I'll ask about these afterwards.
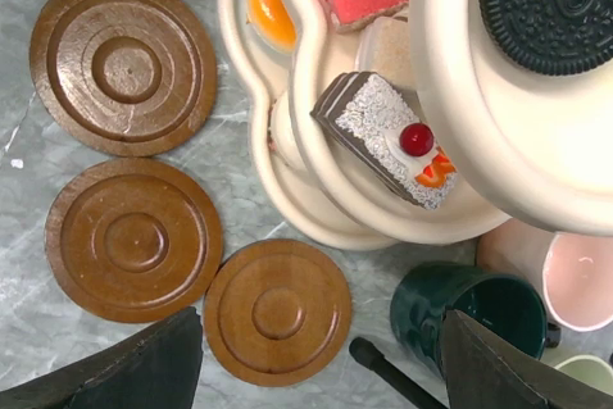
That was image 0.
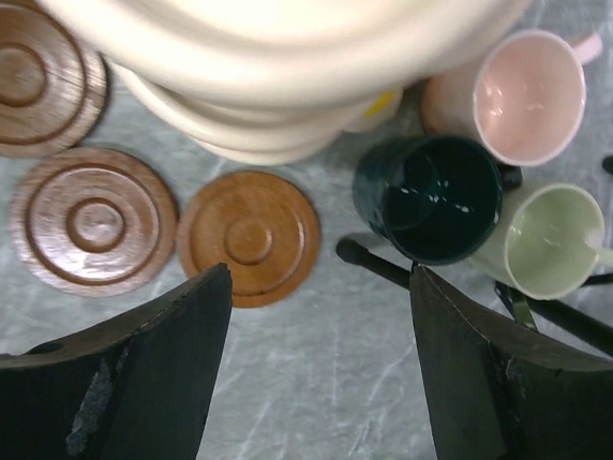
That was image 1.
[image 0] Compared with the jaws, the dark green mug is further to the right in the image.
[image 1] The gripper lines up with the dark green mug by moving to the right.
